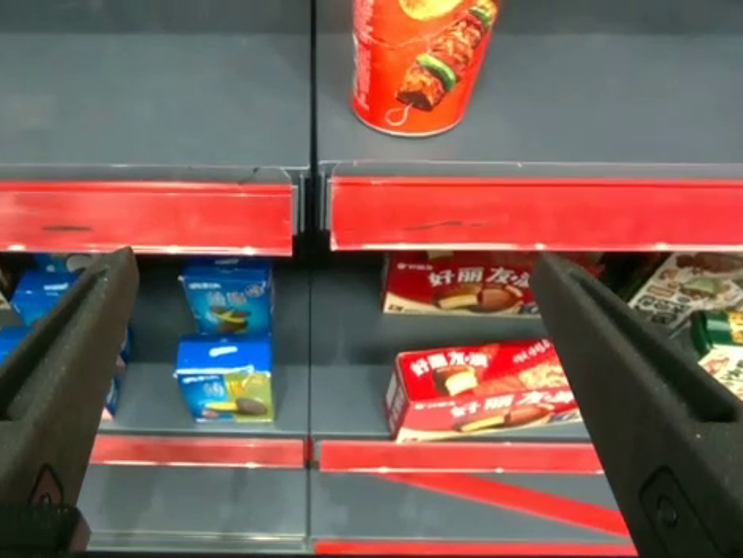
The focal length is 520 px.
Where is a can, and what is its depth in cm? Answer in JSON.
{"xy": [420, 38], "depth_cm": 23.6}
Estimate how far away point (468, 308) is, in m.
0.650
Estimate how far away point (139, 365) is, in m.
0.620
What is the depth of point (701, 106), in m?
0.285
